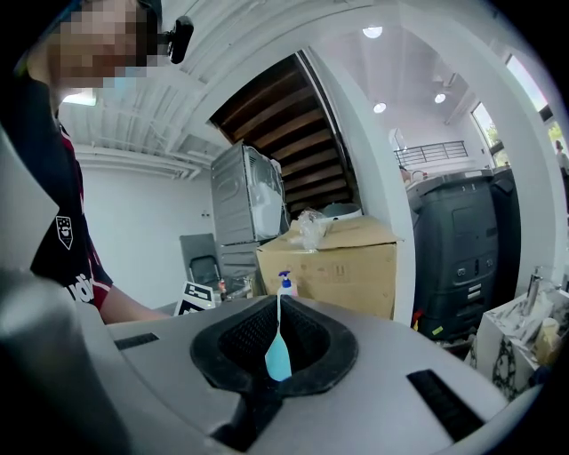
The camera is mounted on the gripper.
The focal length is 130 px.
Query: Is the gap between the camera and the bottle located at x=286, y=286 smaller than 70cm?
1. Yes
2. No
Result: 1. Yes
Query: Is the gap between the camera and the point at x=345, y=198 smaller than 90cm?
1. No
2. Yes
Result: 1. No
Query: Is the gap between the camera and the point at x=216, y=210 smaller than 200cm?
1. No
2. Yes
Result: 2. Yes
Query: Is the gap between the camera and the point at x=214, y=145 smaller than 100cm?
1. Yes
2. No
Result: 2. No
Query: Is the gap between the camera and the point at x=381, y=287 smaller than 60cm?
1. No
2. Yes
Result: 2. Yes
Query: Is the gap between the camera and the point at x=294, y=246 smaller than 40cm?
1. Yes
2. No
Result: 2. No
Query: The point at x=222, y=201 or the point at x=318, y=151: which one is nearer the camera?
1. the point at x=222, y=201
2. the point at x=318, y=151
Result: 1. the point at x=222, y=201
